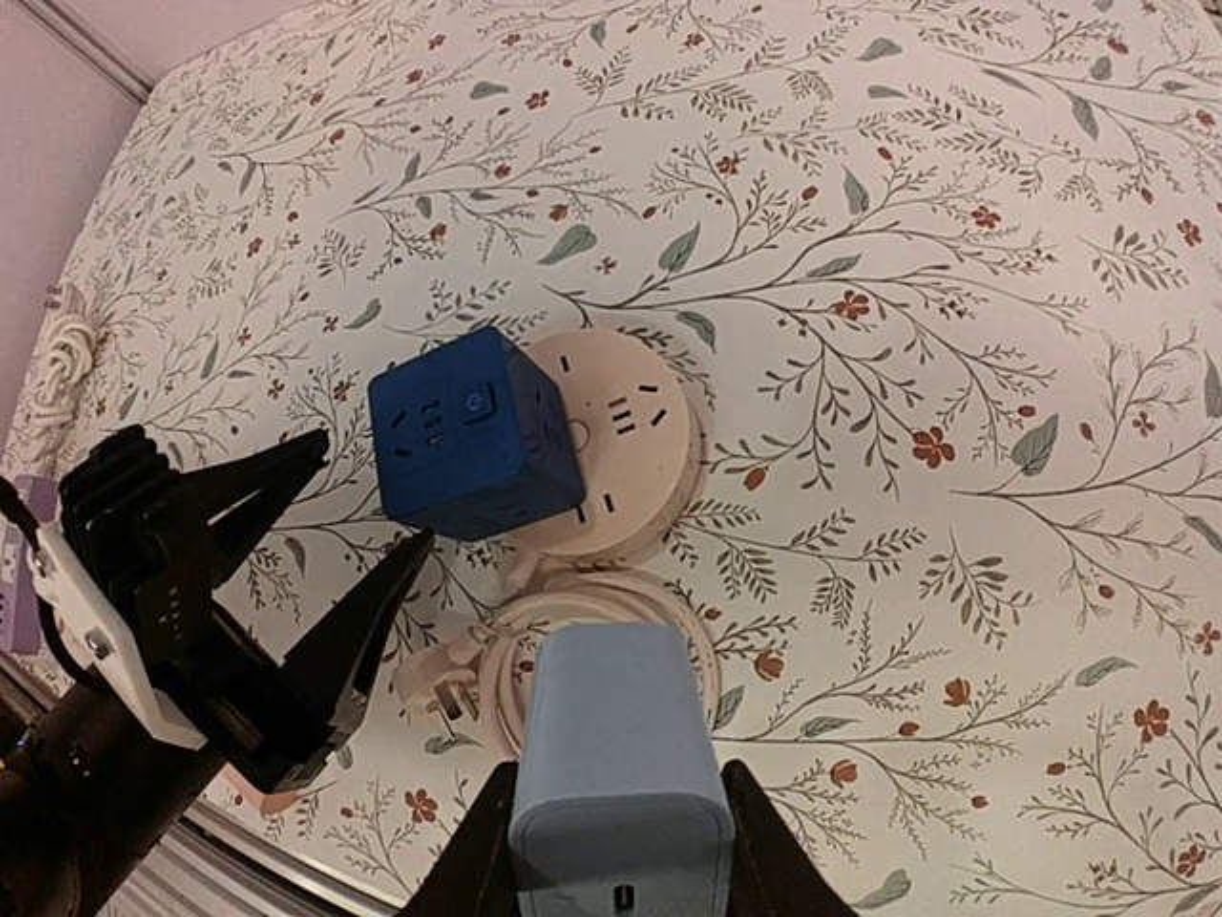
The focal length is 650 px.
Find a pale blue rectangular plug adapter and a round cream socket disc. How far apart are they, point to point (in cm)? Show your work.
Pale blue rectangular plug adapter: pixel (615, 755), depth ~ 7.3 cm
Round cream socket disc: pixel (631, 459), depth ~ 26.5 cm
Difference in the image plane ~ 3.5 cm
Depth difference = 26.5 - 7.3 = 19.2 cm
Distance = sqrt(difference in the image plane**2 + depth difference**2) = sqrt(3.5**2 + 19.2**2) = 19.5 cm
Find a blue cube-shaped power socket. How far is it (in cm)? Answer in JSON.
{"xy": [474, 455], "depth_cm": 21.7}
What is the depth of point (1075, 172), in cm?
26.6
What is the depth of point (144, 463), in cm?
17.2
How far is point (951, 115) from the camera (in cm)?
29.5
